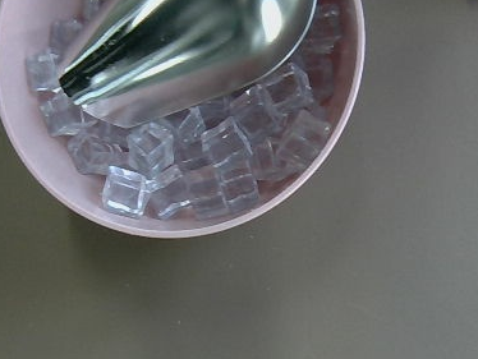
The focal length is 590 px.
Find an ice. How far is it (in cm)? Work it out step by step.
Pixel: (125, 196)
Endpoints: (105, 185), (147, 200)
Span in pixels = √((147 - 105)² + (200 - 185)²) = 45 px
Physical span ≈ 2.5 cm
Depth = focal length × physical span / span in pixels = 590 × 2.5 / 45 = 32.8 cm
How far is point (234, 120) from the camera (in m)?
0.341
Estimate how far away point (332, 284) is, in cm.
39.0
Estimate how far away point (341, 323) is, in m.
0.388
